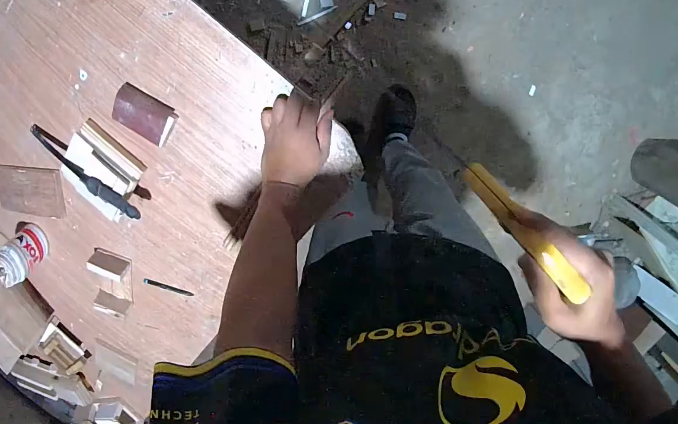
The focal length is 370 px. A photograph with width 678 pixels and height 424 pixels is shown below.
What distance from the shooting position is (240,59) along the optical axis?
0.476m

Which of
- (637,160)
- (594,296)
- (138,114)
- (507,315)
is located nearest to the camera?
(594,296)

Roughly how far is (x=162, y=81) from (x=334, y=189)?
0.319 metres

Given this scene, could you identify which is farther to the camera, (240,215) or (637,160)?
(637,160)

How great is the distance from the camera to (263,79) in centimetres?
48.9

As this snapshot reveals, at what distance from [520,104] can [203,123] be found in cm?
121.4

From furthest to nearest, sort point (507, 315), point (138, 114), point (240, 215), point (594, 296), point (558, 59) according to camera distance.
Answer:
point (558, 59)
point (240, 215)
point (138, 114)
point (507, 315)
point (594, 296)

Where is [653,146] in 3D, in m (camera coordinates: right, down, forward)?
(1.599, -0.328, 1.334)

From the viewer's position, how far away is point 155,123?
0.488 metres

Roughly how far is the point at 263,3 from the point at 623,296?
2128 mm

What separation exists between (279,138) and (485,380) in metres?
0.380

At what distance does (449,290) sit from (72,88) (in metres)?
0.672

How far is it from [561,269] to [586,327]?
6.2cm

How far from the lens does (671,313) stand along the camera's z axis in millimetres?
1274

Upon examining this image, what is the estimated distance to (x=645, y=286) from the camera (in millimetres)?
1463

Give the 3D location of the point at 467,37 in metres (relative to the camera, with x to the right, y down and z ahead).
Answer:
(0.455, -0.636, 1.159)

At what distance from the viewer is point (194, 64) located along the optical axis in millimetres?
475

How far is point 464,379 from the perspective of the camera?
0.878ft

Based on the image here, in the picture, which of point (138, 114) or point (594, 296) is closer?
point (594, 296)

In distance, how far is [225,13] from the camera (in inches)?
43.28

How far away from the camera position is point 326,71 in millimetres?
1162

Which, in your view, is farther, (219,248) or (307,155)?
(219,248)

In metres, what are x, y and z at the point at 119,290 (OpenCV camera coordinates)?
(-0.450, 0.159, 0.633)
